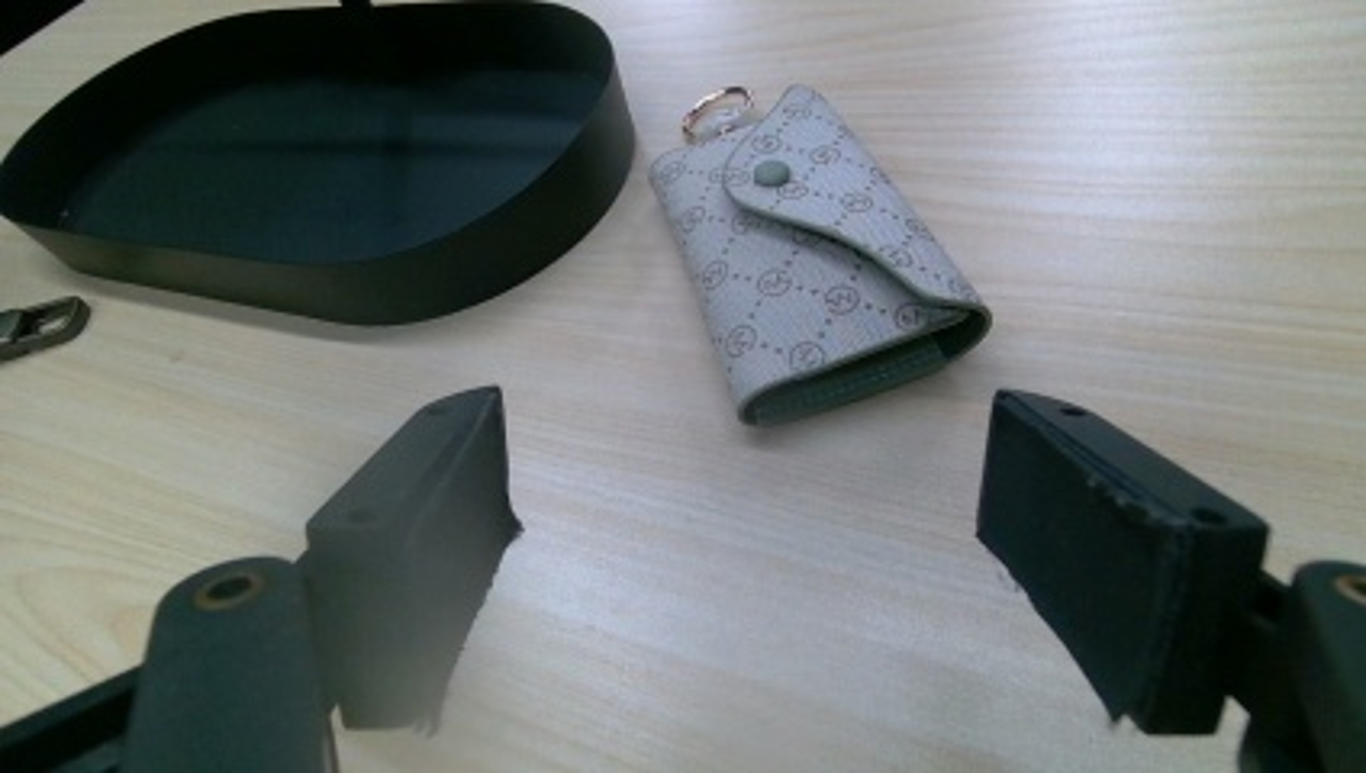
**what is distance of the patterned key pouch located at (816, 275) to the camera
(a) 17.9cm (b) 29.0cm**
a

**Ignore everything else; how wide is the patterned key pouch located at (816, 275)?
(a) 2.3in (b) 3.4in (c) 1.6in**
a

